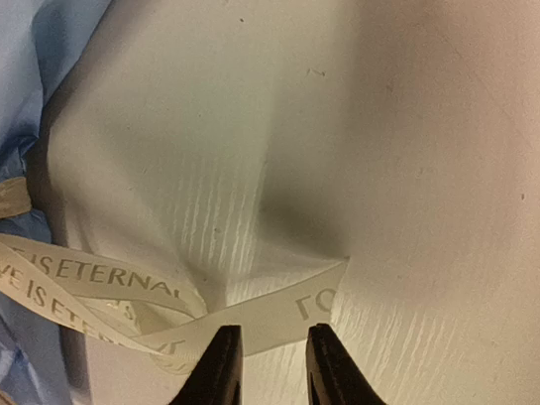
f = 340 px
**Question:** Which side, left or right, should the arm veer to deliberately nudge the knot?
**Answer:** Left

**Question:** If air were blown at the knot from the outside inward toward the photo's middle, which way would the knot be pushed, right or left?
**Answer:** Right

